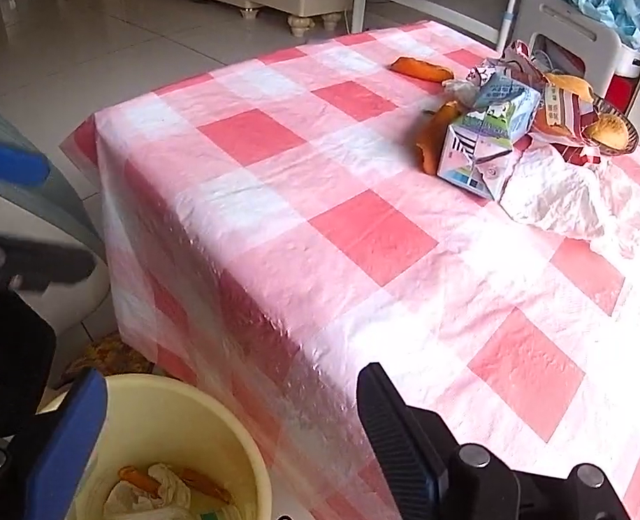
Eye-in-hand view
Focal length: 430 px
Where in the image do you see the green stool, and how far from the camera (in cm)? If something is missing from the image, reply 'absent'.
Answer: absent
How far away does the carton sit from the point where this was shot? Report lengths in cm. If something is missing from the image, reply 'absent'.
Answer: 24.3
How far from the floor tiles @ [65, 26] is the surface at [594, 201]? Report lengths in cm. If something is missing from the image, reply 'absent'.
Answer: 222.6
